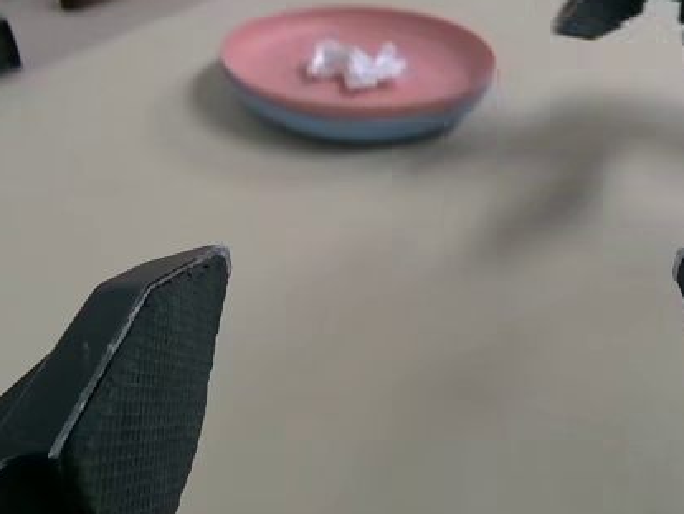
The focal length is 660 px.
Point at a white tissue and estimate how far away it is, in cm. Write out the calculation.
Location: (334, 60)
Edge pixels: (309, 63), (407, 69)
Apparent size = √((407 − 309)² + (69 − 63)²) = 98 px
Physical size ≈ 7.0 cm
Distance = focal length × physical size ÷ apparent size = 660 × 7.0 ÷ 98 = 47.1 cm
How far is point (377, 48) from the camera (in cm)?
50.8
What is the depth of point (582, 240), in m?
0.335
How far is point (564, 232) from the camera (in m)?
0.340
